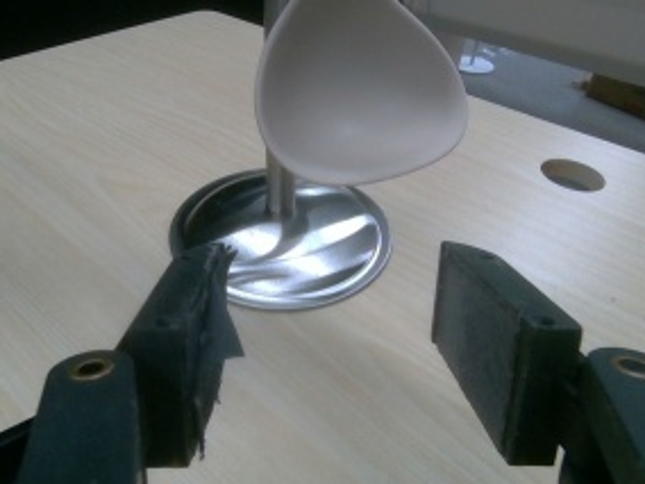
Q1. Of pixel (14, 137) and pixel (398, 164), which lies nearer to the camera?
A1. pixel (398, 164)

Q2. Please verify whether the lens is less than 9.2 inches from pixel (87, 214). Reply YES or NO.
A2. NO

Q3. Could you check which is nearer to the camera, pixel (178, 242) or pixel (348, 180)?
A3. pixel (348, 180)

